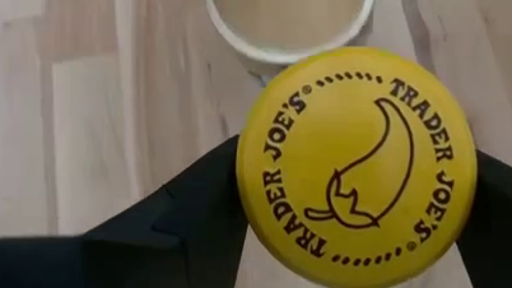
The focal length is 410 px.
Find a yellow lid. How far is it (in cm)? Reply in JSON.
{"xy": [357, 171], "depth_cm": 7.9}
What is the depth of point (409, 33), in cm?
24.9
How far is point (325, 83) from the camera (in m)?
0.083
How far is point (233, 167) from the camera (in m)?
0.085
